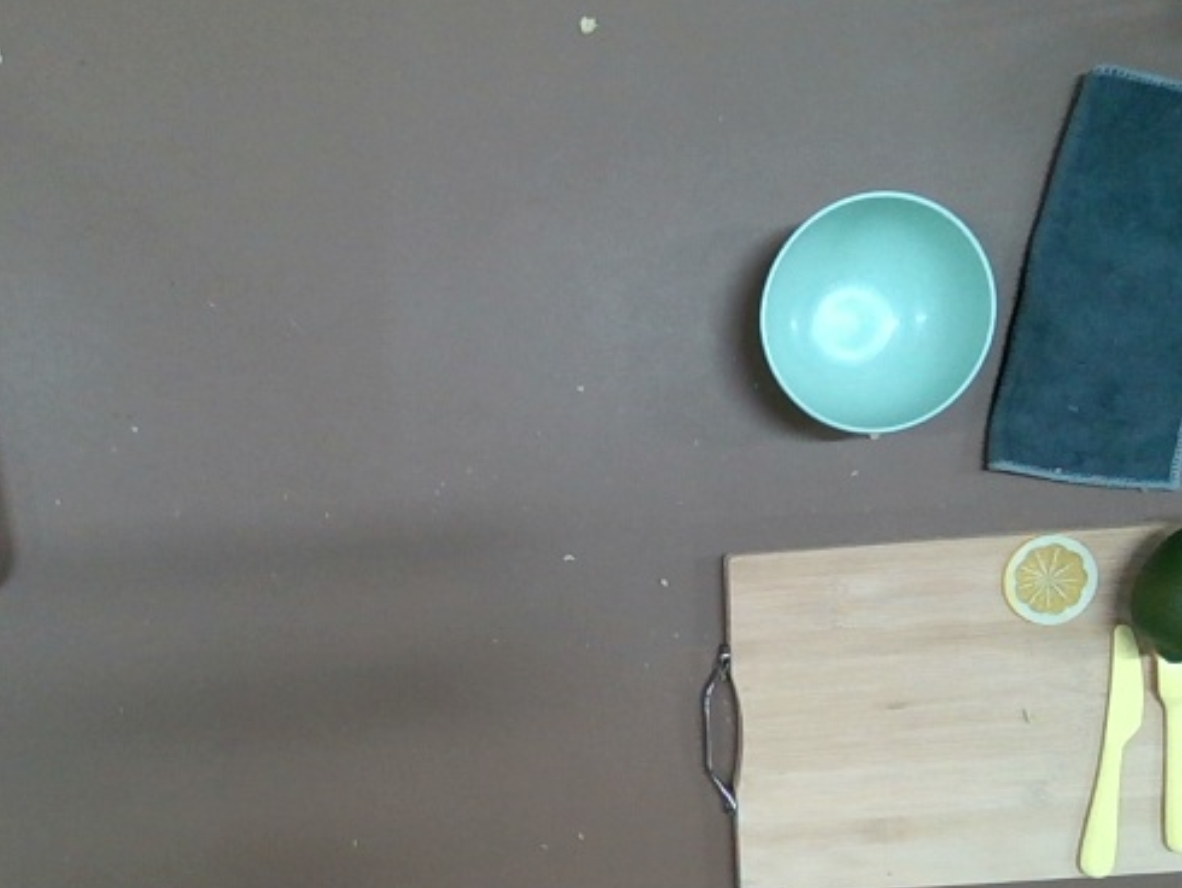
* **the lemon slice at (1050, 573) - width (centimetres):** 5.8
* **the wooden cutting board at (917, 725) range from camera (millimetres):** 610
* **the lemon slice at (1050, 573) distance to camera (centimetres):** 58.8
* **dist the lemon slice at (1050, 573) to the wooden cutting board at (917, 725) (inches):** 5.0
